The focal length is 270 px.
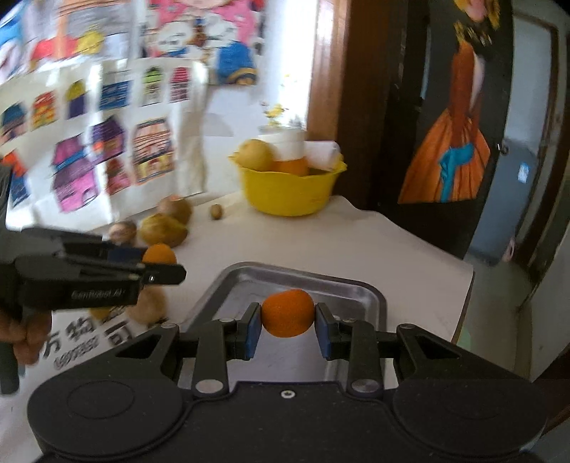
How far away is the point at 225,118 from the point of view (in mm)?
456

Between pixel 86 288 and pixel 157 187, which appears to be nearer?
pixel 86 288

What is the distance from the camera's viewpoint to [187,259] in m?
0.358

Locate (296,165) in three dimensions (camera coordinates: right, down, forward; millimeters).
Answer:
(14, -135, 434)

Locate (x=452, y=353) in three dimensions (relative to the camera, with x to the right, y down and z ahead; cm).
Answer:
(5.0, 3.3, 6.5)

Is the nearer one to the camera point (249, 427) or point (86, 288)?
point (249, 427)

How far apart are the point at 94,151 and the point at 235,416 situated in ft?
1.332

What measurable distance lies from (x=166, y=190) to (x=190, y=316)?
0.260 meters

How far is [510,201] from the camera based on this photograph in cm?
121.1

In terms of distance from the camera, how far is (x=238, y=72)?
16.56 inches

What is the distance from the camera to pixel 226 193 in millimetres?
535

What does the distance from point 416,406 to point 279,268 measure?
0.294m

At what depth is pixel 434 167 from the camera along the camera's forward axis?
2.549 feet

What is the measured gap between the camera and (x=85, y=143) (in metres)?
0.278

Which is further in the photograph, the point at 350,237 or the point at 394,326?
the point at 350,237

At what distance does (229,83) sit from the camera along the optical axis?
16.56 inches

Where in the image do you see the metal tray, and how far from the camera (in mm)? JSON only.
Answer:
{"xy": [371, 296], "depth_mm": 297}

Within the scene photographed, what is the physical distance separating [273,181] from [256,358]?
259 mm
